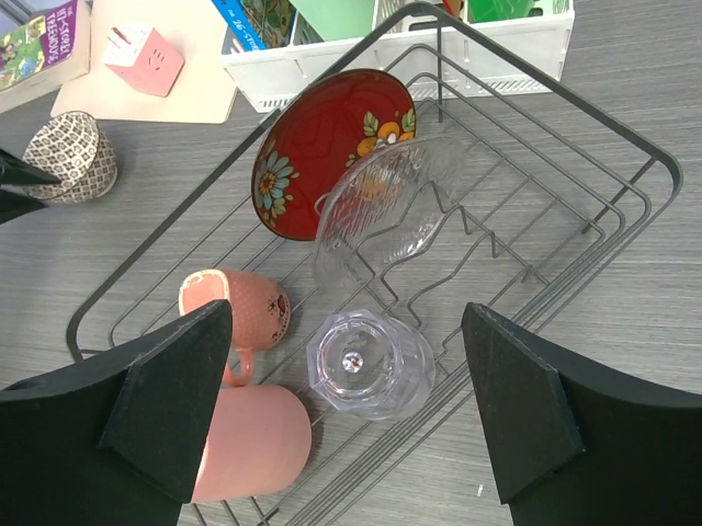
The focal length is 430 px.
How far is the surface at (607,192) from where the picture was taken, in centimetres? About 36.6 centimetres from the camera.
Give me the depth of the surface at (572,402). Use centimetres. Somewhere near 7.7 centimetres.
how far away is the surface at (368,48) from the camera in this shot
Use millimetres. Around 384 millimetres.
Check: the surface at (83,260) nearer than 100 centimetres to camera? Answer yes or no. yes
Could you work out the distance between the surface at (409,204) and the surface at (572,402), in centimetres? They're about 26.6 centimetres apart.
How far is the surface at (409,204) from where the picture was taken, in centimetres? Around 33.4 centimetres.
